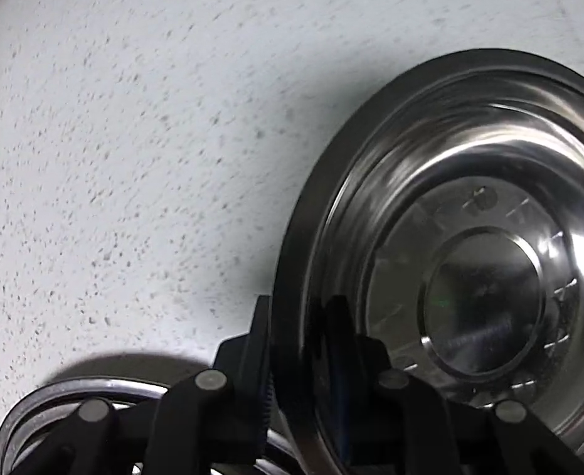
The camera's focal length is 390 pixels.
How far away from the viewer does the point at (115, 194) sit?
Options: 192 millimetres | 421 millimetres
192 millimetres
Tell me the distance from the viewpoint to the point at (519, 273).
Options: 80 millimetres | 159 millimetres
159 millimetres
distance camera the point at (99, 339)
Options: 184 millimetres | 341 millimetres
184 millimetres
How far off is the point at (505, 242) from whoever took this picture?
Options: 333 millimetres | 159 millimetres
159 millimetres
